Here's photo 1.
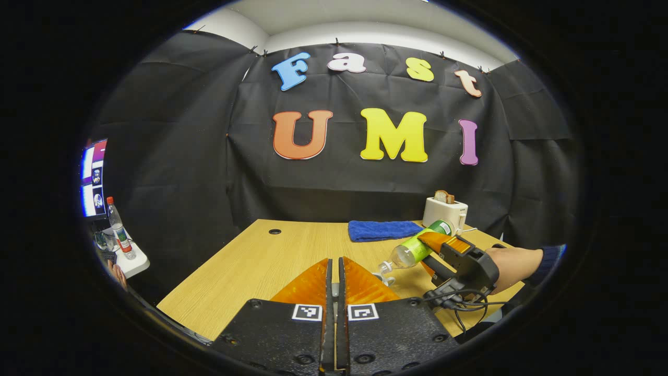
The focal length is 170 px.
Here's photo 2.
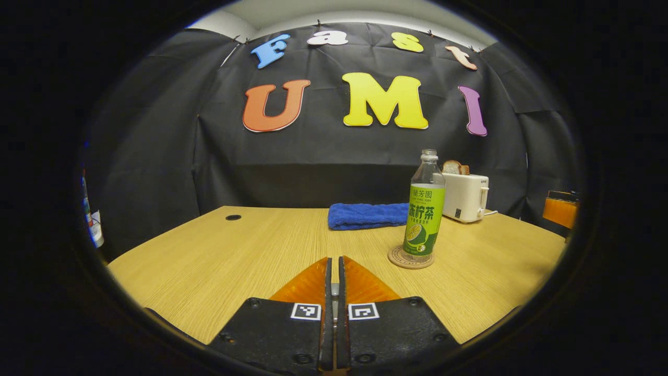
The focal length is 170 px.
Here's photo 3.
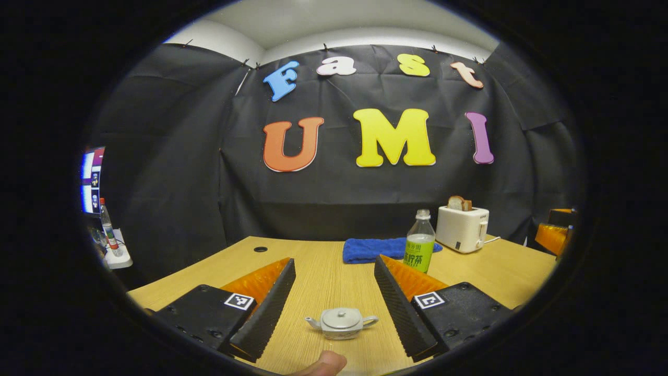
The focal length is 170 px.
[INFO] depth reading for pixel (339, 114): 27.3 in
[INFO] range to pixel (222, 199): 28.6 in
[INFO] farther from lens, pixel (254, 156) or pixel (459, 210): Pixel (254, 156)
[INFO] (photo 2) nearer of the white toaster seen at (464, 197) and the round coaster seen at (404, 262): The round coaster
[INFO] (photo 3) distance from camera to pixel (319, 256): 19.9 in
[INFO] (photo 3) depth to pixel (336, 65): 27.9 in
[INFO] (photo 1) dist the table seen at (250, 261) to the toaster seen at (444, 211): 28.0 in
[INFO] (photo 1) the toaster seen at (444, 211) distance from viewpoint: 21.7 in
